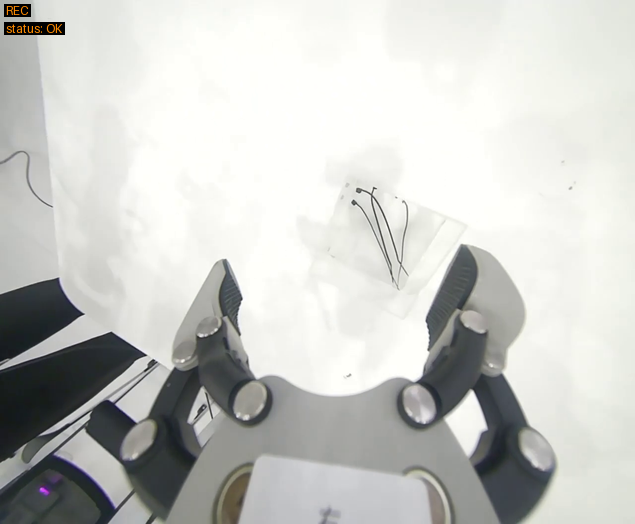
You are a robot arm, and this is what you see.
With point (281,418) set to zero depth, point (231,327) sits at 0.03m.
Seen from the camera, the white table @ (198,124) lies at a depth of 0.22m.
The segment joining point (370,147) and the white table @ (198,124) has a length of 0.17m.
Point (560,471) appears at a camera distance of 0.24m.
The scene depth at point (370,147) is 0.19m.
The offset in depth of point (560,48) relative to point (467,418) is -0.11m.
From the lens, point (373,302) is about 0.23m away.
